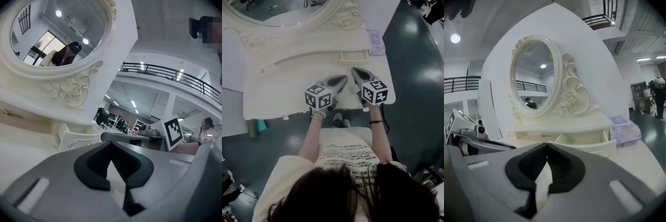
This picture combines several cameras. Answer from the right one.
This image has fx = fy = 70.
the bare white panel near x=599, y=60 distance from lens: 24.6 centimeters.
point x=540, y=81 distance to camera: 42.7 centimeters.
point x=543, y=113 camera distance: 39.9 centimeters.
Distance (the bare white panel near x=599, y=60, point x=554, y=102): 31.9 centimeters.
point x=496, y=99 depth estimate: 89.0 centimeters.
